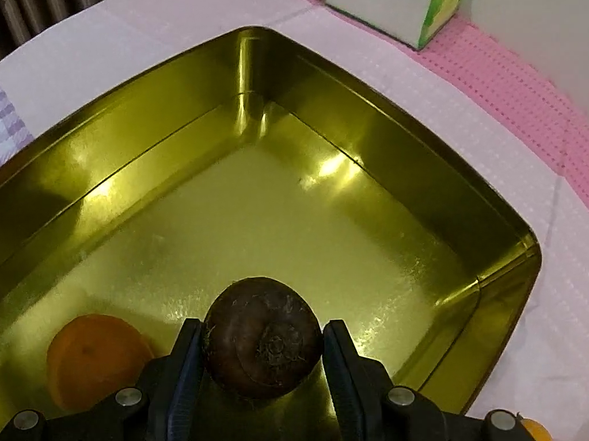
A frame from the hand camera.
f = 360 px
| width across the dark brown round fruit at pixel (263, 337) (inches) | 1.5 |
